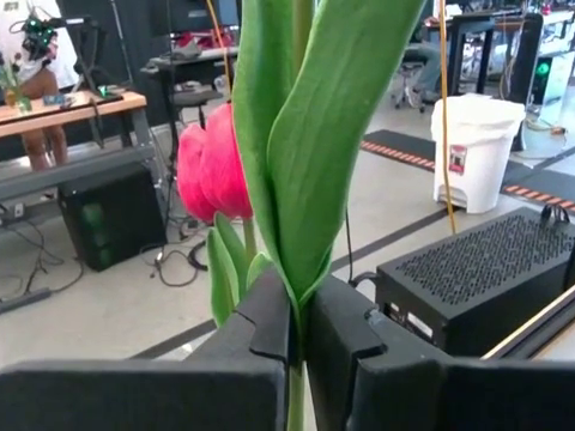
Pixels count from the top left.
How far does the spot at pixel column 562, row 50 lie from the point of view of this shot?
A) 7.0 feet B) 13.7 feet
Answer:
B
Give me the depth of the spot at pixel column 225, row 66.
A) 5.0 feet B) 8.3 feet
Answer:
B
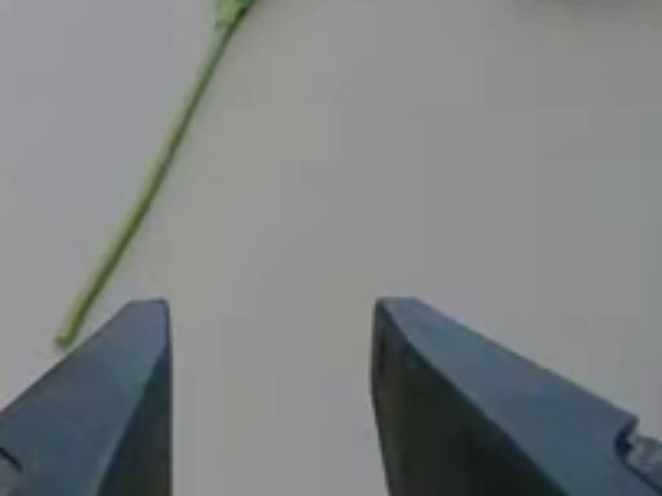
How far does the spot at pixel column 415, row 383 lie from the point of view of this shot?
A) 0.3 feet B) 0.4 feet C) 0.2 feet
Answer:
A
Give me the depth of the spot at pixel column 546, row 217.
A) 1.3 feet B) 0.6 feet
Answer:
A
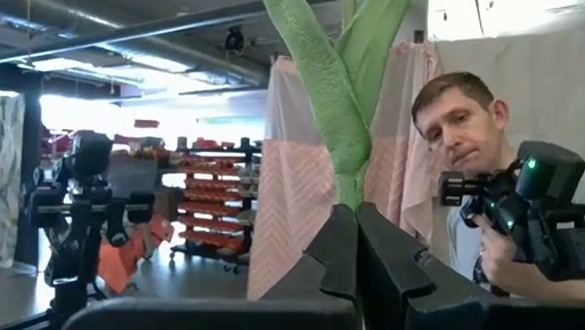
How far does the spot at pixel column 186, row 278 lie from the point of view of this shot?
A) 5.0 feet B) 10.8 feet
Answer:
B
Give me the depth of the spot at pixel column 271, row 138.
A) 14.6 feet B) 3.4 feet C) 1.6 feet D) 7.0 feet
Answer:
D
